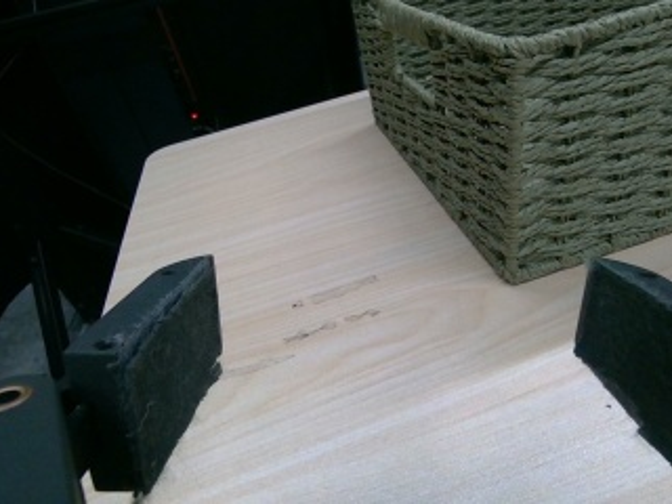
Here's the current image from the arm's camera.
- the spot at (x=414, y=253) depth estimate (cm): 27.8
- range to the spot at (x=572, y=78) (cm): 18.4
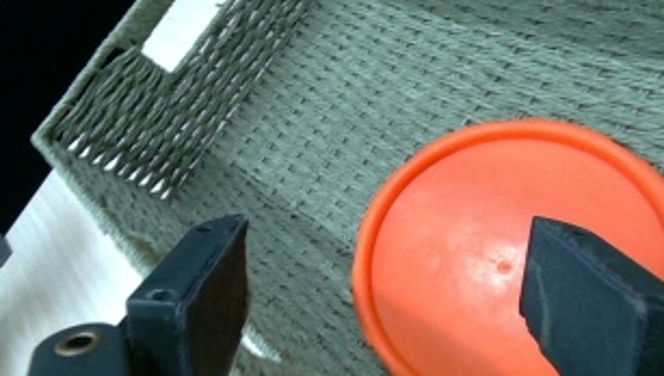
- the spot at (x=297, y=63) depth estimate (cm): 38.1
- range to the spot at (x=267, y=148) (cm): 35.8
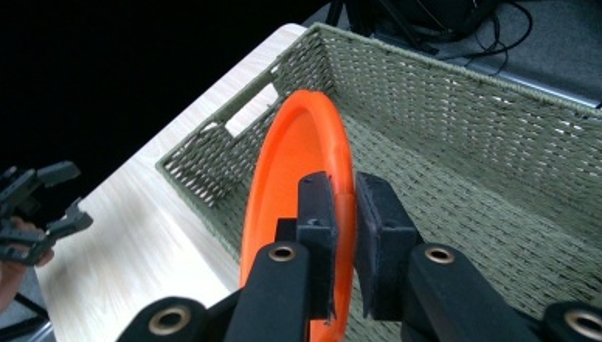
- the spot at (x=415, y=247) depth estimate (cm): 7.3
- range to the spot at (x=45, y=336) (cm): 131.2
